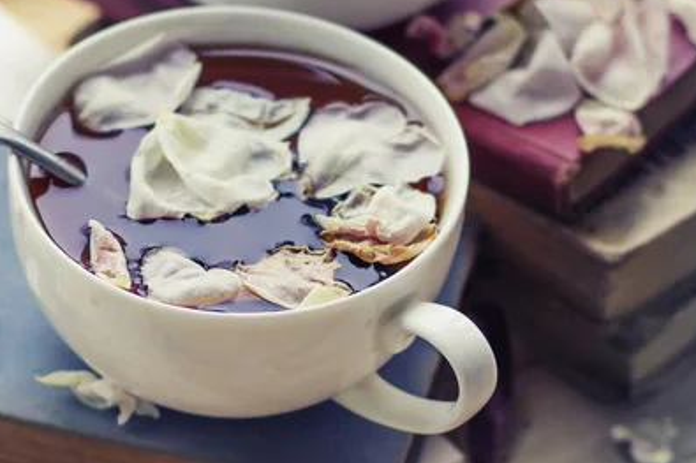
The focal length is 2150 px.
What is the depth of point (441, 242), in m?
0.52
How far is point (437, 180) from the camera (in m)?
0.55
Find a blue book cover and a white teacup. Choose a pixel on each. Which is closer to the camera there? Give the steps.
Blue book cover: at (36, 351), depth ≈ 56.5 cm
White teacup: at (284, 335), depth ≈ 50.3 cm
Comparison: 50.3 < 56.5
Closer: white teacup
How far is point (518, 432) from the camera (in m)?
0.61
